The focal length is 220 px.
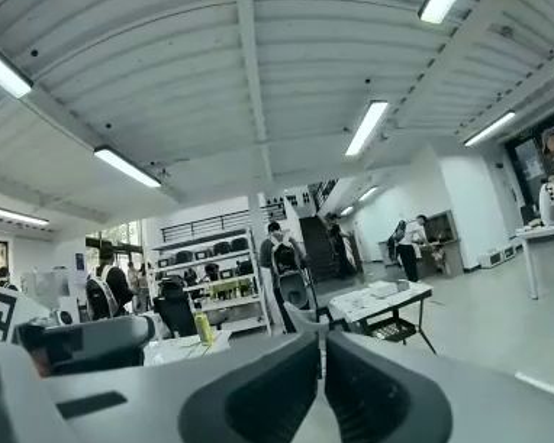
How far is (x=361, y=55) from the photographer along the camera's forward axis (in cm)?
182.5

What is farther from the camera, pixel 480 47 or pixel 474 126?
pixel 474 126

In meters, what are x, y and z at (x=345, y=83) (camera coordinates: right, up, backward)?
(0.749, 1.642, -2.228)

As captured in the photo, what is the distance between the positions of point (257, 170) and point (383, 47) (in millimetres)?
2994

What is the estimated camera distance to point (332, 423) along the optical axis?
105.0 cm

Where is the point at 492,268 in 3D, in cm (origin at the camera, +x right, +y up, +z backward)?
(388.1, -88.3, -276.3)

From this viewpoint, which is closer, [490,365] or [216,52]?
[490,365]

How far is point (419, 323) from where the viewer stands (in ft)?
4.318

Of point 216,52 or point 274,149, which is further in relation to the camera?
point 274,149

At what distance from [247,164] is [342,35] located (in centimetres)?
267.0

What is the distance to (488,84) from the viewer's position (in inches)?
79.74

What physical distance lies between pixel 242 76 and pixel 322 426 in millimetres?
2970

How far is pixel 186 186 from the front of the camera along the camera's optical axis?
14.008 ft

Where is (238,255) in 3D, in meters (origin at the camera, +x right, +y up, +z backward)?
(-0.675, -0.589, -3.826)

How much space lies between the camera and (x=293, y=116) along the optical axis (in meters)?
2.769

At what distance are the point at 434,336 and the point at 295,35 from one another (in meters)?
3.134

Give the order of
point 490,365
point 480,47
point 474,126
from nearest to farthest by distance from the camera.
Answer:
point 490,365
point 480,47
point 474,126

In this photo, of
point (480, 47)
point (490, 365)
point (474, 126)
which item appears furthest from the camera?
point (474, 126)

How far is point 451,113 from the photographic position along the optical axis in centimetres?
284.8

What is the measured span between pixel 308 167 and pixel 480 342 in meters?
4.079

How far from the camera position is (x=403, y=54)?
1757 mm

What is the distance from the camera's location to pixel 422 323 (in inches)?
79.66

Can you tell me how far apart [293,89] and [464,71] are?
232.7cm
